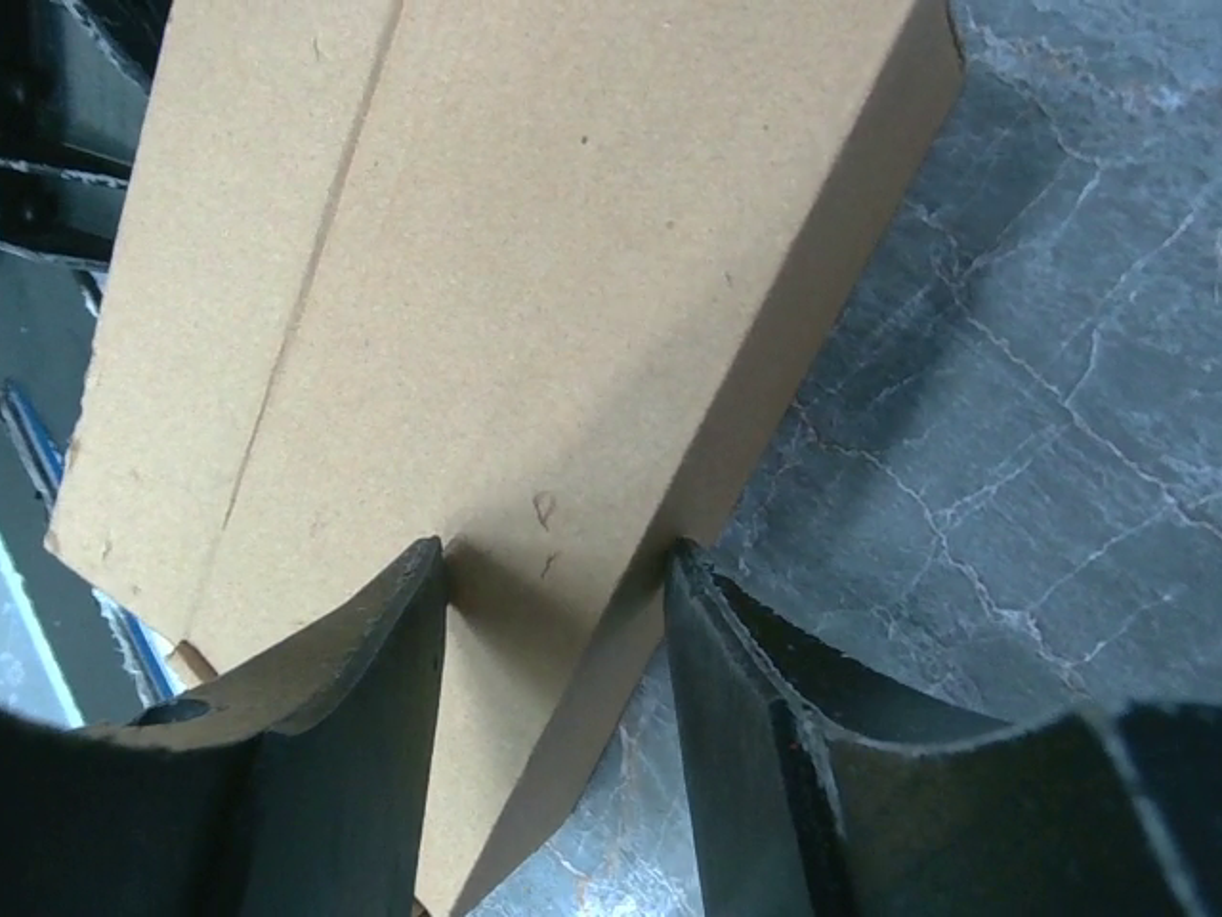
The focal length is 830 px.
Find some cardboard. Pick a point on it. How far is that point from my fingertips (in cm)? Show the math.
Where the fingertips would meet: at (556, 554), depth ≈ 15.0 cm
Cardboard: at (510, 218), depth ≈ 13.8 cm
Ahead = object depth - fingertip depth = 13.8 - 15.0 = -1.2 cm
Right of the fingertips ≈ -0.7 cm
Down from the fingertips ≈ -5.7 cm
Straight-line distance = √(ahead² + right² + down²) = √((-1.2)² + (-0.7)² + (-5.7)²) = 5.9 cm
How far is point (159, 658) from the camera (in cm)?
28.7
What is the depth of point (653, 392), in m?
0.129
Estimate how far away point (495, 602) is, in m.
0.146
